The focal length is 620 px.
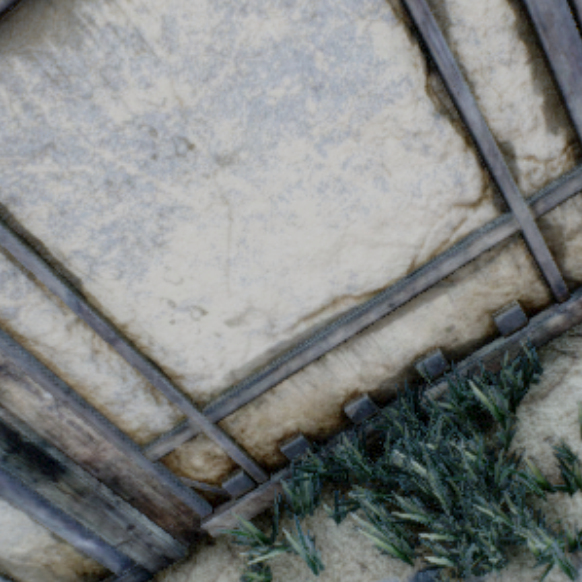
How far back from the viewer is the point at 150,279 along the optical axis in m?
2.74

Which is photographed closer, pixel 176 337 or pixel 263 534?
pixel 176 337

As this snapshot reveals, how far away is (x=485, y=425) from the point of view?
9.07 feet

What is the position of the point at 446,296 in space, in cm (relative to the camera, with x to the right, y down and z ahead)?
(74, 4, 288)

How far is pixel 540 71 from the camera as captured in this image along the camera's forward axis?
8.08ft

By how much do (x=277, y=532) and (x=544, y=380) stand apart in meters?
1.51

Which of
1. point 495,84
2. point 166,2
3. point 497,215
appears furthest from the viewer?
point 497,215

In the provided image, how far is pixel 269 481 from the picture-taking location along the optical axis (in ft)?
10.7

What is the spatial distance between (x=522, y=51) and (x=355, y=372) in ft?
5.12

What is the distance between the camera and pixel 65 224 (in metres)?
2.61

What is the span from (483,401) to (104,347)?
172cm

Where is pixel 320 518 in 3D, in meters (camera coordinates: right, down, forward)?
(0.15, 1.15, 3.02)

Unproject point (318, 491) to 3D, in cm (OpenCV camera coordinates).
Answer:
(15, 103, 308)

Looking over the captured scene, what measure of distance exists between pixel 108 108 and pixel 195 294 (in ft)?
2.67

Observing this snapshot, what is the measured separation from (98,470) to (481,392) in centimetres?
194

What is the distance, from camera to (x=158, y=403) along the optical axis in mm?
3024

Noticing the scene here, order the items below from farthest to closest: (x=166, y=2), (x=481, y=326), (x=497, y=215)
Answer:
(x=481, y=326)
(x=497, y=215)
(x=166, y=2)

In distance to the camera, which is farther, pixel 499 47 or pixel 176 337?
pixel 176 337

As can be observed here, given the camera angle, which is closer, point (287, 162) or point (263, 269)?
point (287, 162)

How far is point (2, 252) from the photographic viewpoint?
2643mm

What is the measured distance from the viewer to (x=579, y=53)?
94.9 inches

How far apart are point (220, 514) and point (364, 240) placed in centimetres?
169

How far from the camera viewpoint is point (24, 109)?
242 cm
